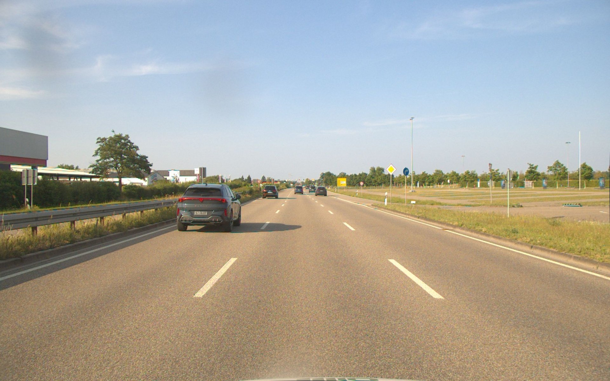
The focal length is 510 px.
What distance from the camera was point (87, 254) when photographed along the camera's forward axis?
37.2 ft

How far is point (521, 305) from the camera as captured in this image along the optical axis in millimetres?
6793

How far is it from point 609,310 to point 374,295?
3.01 metres

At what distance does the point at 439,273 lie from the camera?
362 inches

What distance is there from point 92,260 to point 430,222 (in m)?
15.7

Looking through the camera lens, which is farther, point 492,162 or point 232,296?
point 492,162

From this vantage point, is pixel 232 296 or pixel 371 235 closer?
pixel 232 296

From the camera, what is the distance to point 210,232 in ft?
55.5

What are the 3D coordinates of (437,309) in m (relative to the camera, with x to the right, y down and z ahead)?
(1.59, 1.45, 6.41)

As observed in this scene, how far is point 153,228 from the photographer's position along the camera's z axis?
59.8 ft

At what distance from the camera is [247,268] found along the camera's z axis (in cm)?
978

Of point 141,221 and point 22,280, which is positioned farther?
point 141,221

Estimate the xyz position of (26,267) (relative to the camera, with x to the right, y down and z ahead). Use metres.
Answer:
(-5.27, 1.42, 9.53)

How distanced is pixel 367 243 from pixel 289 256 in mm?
3229

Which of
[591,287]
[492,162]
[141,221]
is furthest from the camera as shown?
[492,162]

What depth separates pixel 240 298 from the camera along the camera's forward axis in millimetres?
6982

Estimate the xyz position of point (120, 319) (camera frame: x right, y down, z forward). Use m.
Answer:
(-2.16, 1.44, 5.86)

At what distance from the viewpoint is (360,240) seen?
1499cm

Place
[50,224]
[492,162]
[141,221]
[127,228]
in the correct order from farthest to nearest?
1. [492,162]
2. [141,221]
3. [127,228]
4. [50,224]

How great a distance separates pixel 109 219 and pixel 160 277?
363 inches

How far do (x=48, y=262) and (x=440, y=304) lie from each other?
25.6ft

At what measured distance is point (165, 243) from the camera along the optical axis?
13774 mm

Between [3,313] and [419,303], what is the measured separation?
16.8 ft
